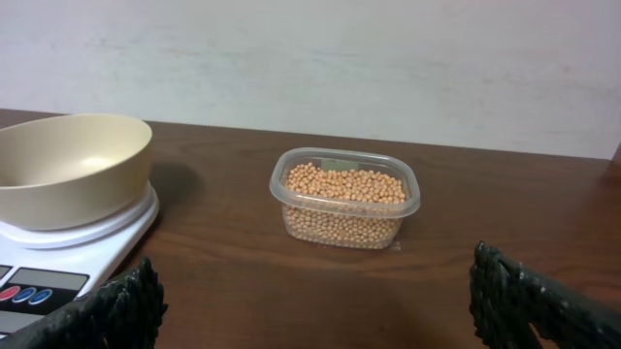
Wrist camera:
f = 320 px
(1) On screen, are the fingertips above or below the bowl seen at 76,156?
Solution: Below.
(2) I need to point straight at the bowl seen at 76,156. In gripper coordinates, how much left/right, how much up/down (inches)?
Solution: 11.2 in to the left and 2.7 in down.
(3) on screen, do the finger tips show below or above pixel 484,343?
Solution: Above.
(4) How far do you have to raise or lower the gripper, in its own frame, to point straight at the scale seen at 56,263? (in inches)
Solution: 4.7 in down.
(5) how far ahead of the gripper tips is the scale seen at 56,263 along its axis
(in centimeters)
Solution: 14.9 cm.
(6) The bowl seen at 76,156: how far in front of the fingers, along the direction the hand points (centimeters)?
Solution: 28.2 cm.
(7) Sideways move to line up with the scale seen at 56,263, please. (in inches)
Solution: 9.0 in to the left.
